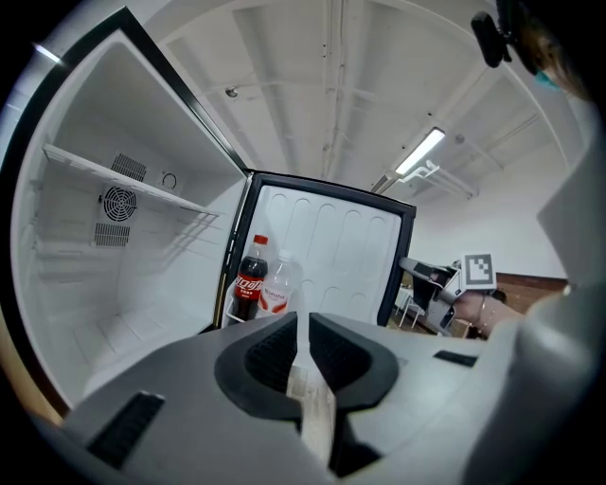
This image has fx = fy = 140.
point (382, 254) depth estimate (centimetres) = 30
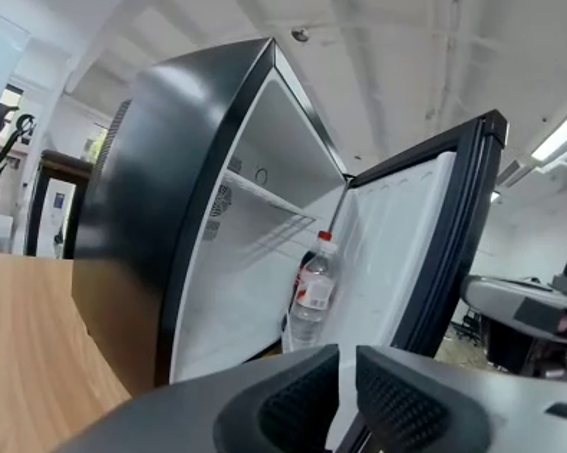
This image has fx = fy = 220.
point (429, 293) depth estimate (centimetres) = 13
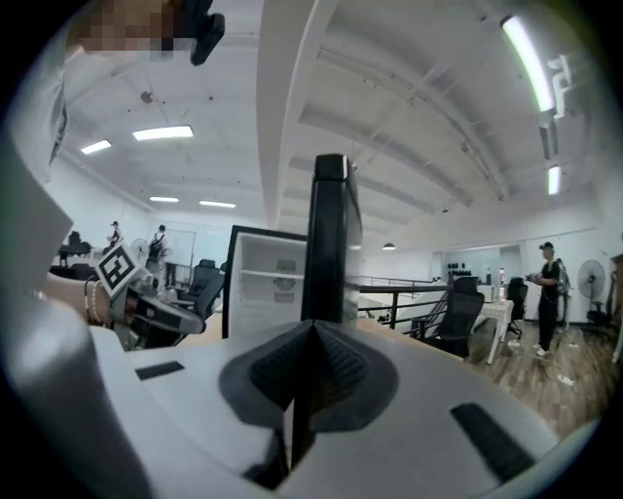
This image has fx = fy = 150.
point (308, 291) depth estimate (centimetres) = 12
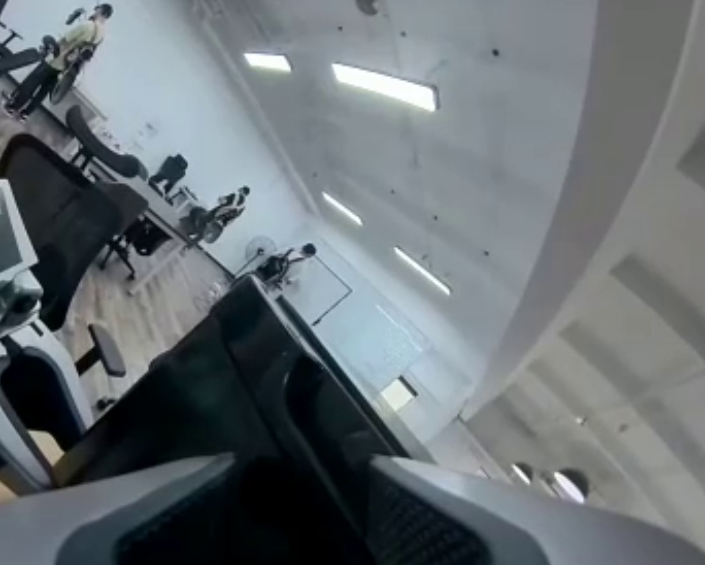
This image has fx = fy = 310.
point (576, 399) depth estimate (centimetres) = 465
